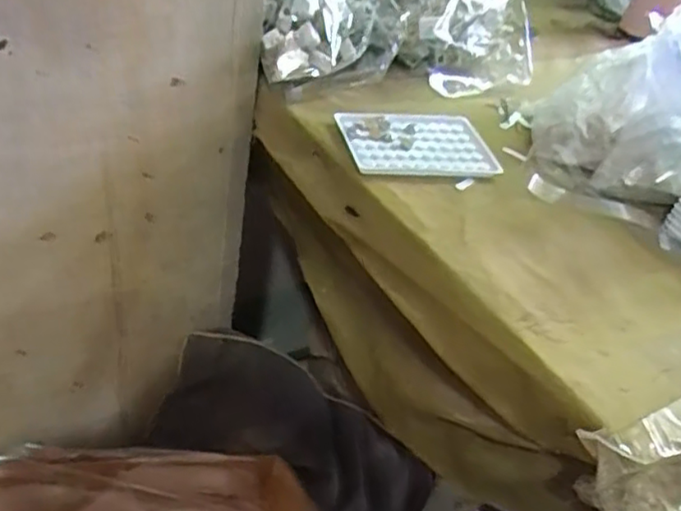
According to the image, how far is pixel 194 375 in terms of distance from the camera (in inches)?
32.13

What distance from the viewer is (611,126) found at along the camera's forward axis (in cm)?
65.6

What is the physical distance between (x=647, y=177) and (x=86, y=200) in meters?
0.492

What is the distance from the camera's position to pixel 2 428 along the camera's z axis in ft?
2.345

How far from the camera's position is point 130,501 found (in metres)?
0.778

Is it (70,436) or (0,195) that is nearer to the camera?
(0,195)

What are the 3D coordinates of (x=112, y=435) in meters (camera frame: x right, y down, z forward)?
(-0.297, 0.235, 0.816)

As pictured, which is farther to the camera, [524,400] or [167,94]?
[167,94]

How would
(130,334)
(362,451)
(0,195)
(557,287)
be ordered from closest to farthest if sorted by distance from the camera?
(557,287) < (0,195) < (130,334) < (362,451)

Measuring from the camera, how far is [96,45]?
0.532m

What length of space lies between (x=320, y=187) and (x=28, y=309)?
32.6 centimetres

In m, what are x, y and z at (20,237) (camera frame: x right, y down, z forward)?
(-0.300, -0.018, 0.592)

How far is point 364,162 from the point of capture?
57.8cm

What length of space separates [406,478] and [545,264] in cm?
39.1

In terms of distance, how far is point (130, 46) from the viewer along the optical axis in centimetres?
56.6

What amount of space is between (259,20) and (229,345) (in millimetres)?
383

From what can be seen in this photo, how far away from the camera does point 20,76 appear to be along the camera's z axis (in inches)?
20.06

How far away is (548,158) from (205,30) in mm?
334

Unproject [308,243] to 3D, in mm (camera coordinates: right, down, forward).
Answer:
(-36, -11, 702)

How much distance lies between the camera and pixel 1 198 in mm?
557

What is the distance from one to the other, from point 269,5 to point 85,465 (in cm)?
55.9

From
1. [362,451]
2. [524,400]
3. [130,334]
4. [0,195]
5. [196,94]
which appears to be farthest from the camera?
[362,451]

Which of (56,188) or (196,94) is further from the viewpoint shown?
(196,94)
